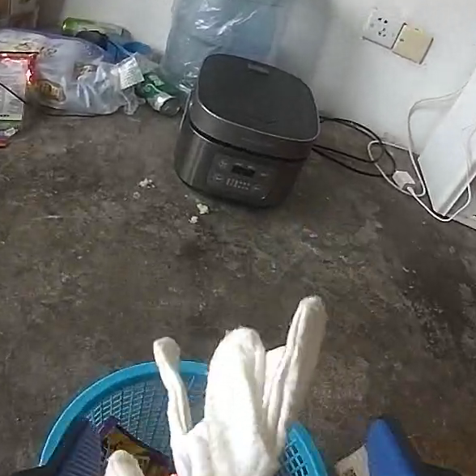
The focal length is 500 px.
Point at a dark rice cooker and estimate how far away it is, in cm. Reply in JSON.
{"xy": [248, 131], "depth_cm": 76.5}
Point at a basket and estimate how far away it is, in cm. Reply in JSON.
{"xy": [132, 394], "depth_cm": 43.4}
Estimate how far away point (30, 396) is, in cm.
58.9
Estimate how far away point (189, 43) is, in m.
0.97
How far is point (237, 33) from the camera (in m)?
0.94
